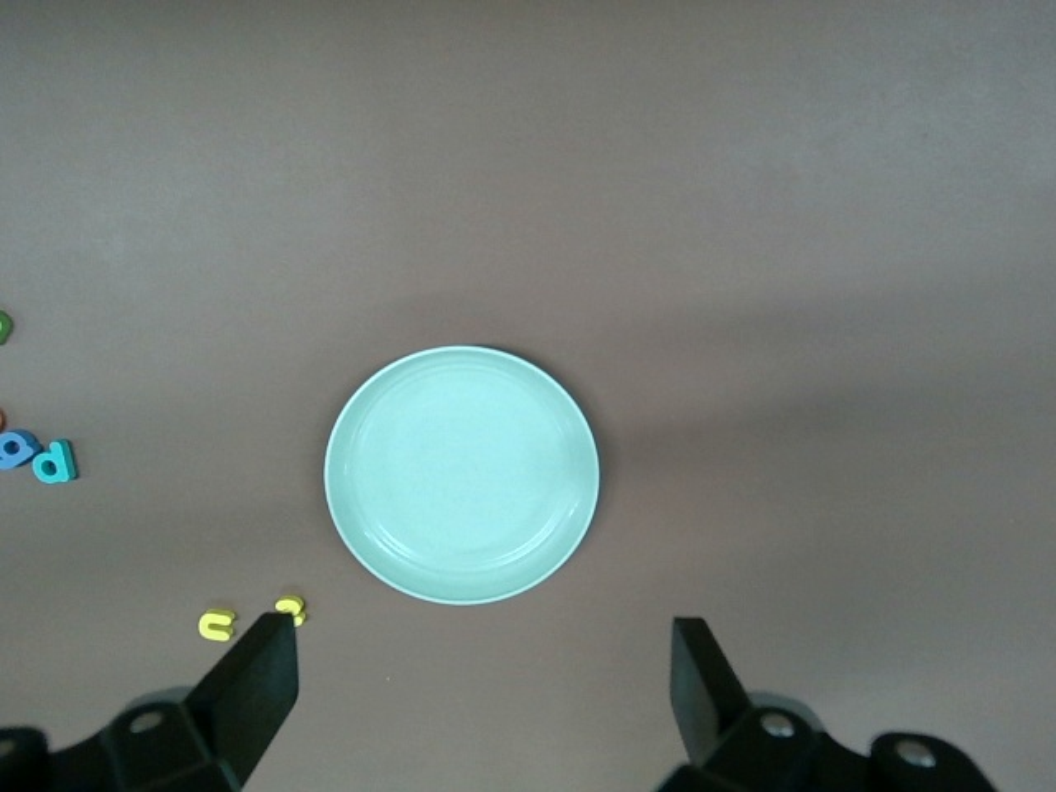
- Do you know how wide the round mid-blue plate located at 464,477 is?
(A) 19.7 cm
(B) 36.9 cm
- A
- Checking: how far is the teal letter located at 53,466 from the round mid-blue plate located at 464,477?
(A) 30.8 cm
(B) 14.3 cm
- A
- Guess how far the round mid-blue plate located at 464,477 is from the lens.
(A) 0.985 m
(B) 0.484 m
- B
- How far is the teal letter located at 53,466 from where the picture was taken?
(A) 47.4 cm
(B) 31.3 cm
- A
